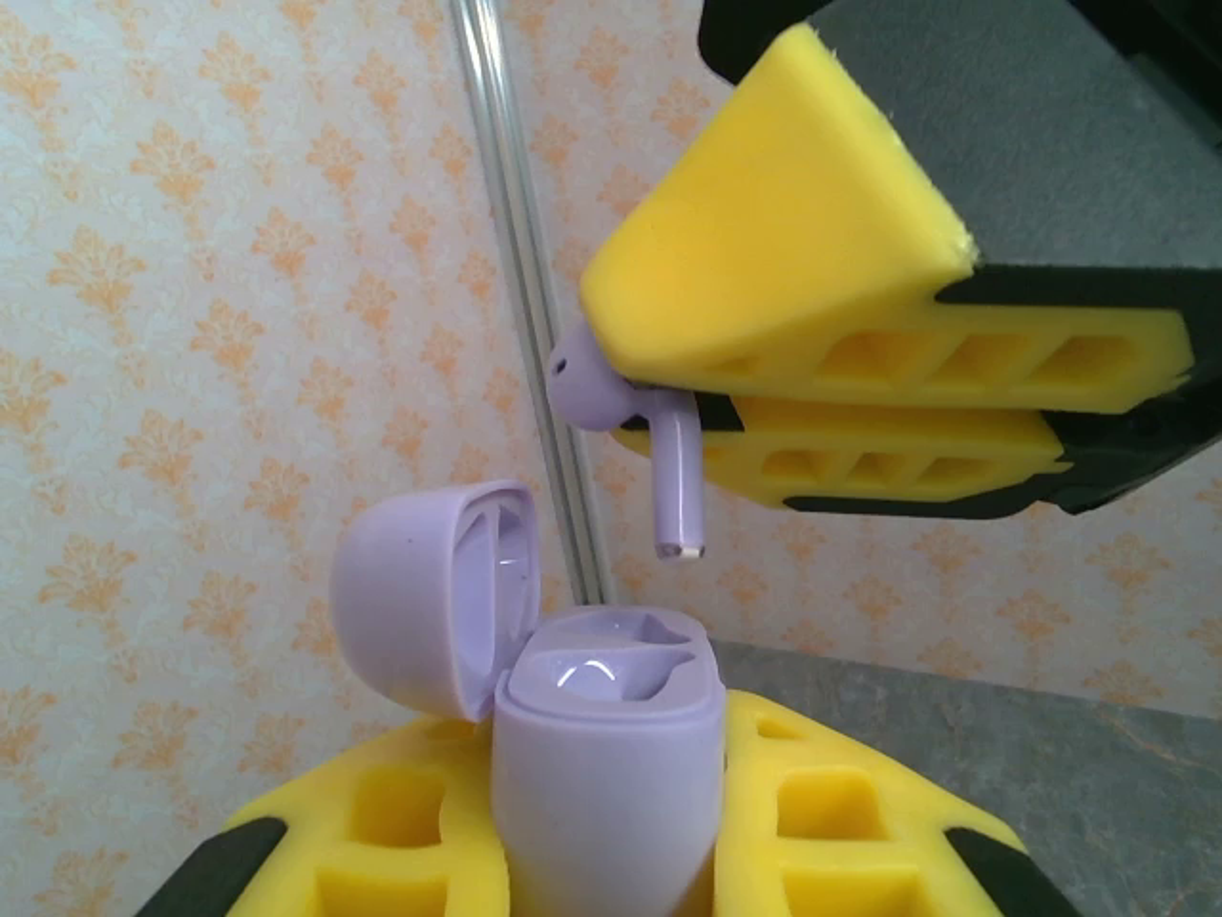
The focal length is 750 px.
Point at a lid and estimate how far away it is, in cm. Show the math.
Pixel: (434, 572)
Edge pixels: (435, 491), (435, 713)
Size in the image = 713 - 491 = 222 px
Physical size: about 2.0 cm
Depth = focal length * physical size / size in the image = 750 * 2.0 / 222 = 6.8 cm
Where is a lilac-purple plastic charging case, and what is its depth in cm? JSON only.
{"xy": [631, 822], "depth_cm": 5.7}
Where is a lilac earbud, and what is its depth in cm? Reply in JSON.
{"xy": [592, 396], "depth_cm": 9.1}
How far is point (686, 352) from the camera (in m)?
0.080
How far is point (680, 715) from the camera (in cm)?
5.9
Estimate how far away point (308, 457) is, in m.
0.616
